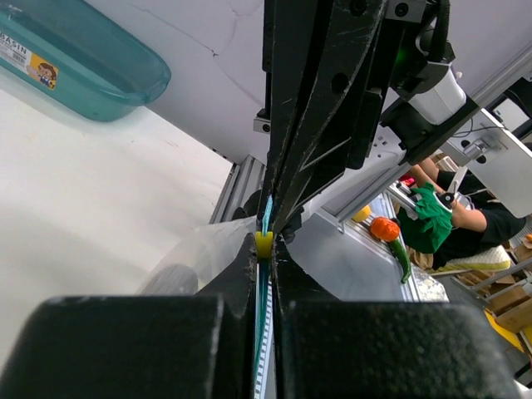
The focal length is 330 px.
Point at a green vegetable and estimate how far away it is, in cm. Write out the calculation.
Location: (397, 249)
Endpoints: (394, 240), (407, 278)
Size in pixels = sqrt((407 - 394)**2 + (278 - 240)**2) = 40 px
Real size ~ 12.0 cm
Distance from the camera = focal length * real size / size in pixels = 330 * 12.0 / 40 = 99.0 cm
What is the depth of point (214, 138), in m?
0.795
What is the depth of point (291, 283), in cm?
9.0
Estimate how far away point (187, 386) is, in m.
0.029
